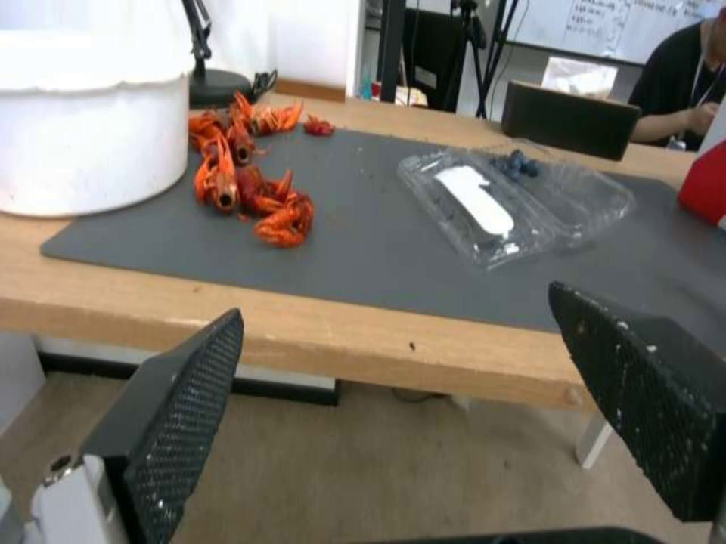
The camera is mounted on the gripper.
Find the distance between the spot at (700, 297) and the camera. I need it in cm. No need to be exact.
Answer:
36 cm
Find the distance between the spot at (368, 300) and the camera. I need it in cm. No need to be exact.
Answer:
29 cm
Find the distance between the spot at (72, 372) and the camera. I need it in cm. No need to be exact.
Answer:
118 cm
Find the distance between the spot at (458, 269) and the camera. I need it in cm. No need to be exact.
Answer:
35 cm
Find the distance between the spot at (111, 446) and the camera. I need it in cm. No need to be exact.
Answer:
7 cm
Find the distance between the spot at (285, 357) and the camera. I need it in cm. No need to be exact.
Answer:
26 cm
Where along the depth axis is the spot at (677, 44), counting from the camera, in cm? No need to be exact.
Answer:
163 cm
